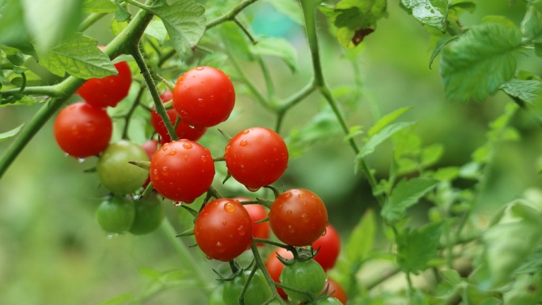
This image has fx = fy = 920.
### How far does the cherry tomato at pixel column 181, row 170 sit from the ripe red tomato at pixel column 256, row 157?
(A) 0.7 cm
(B) 3.3 cm
(C) 1.5 cm
(B)

### Before I do anything, I need to know how wide the green unripe tomato at pixel column 121, row 167 is.
2.6 cm

### How much is the width of the cherry tomato at pixel column 181, row 170?
(A) 6.0 cm
(B) 4.0 cm
(C) 2.7 cm
(C)

### 5 cm of clearance, enough for the ripe red tomato at pixel column 256, row 157?
(A) Yes
(B) No
(A)

